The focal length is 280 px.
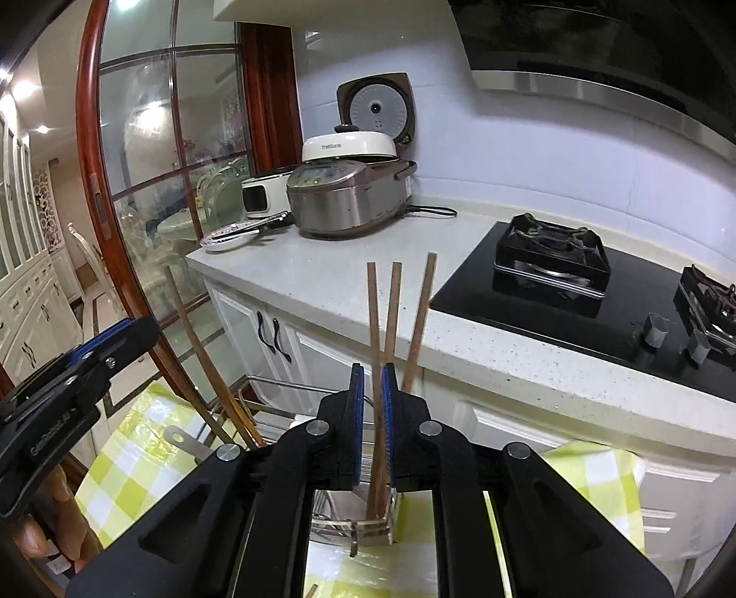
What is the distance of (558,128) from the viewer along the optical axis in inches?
19.80

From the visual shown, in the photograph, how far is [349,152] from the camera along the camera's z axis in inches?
22.06

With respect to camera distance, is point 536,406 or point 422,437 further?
point 536,406

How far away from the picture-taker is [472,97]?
59.2 cm

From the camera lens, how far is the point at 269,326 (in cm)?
63.6

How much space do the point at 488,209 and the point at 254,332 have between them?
29.20 inches

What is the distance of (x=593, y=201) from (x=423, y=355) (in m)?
0.660

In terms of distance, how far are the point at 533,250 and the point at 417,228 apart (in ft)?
1.074

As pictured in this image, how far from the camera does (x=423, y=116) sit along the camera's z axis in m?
0.705

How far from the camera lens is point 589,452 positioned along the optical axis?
0.248 metres

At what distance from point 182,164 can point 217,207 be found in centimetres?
23.7

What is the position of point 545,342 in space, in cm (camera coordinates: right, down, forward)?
(21.8, 4.7, 30.2)

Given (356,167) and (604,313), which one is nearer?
(604,313)

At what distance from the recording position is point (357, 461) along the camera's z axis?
70mm

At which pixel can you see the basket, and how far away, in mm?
[359,525], 136 mm

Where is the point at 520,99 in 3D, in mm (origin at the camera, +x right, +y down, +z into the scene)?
(393, -536, 520)

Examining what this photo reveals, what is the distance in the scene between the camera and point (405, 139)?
0.723 metres
